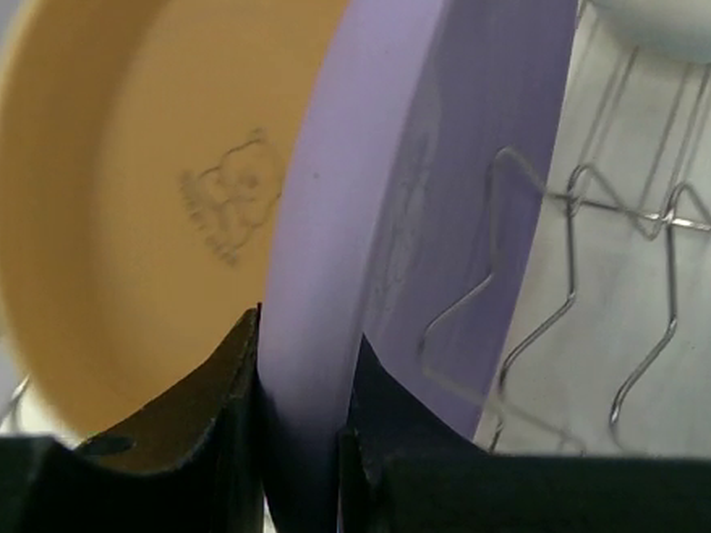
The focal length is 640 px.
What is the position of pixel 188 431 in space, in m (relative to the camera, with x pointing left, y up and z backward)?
(0.022, -0.021, -0.081)

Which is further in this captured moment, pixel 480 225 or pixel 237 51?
pixel 480 225

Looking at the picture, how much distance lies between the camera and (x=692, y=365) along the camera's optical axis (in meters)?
0.25

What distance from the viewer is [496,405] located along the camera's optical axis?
267mm

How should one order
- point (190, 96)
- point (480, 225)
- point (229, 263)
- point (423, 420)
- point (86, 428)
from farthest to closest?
point (480, 225) > point (229, 263) > point (190, 96) > point (86, 428) > point (423, 420)

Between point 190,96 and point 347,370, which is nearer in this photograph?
point 347,370

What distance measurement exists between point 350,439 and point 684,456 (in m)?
0.21

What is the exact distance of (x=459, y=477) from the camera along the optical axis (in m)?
0.03

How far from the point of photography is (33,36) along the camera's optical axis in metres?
0.14

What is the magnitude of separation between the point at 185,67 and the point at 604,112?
0.645 feet

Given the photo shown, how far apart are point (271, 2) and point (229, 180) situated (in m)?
0.06

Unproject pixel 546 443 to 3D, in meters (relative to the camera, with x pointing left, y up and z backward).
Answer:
(-0.076, -0.071, -0.257)

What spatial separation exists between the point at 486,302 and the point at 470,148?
65mm

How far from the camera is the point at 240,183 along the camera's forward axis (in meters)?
0.22

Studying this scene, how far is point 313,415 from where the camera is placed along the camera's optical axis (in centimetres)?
8.9

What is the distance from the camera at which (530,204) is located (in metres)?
0.26

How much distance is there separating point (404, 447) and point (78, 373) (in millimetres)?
125

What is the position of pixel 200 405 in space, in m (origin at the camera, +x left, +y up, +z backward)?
(0.022, -0.020, -0.091)

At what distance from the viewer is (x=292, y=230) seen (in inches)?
3.53

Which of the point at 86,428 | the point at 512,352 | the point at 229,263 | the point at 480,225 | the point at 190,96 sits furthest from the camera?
the point at 512,352

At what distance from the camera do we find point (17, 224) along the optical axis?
15.2 centimetres

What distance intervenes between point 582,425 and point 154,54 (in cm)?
20.8

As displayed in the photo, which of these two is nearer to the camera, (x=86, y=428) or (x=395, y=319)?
(x=86, y=428)
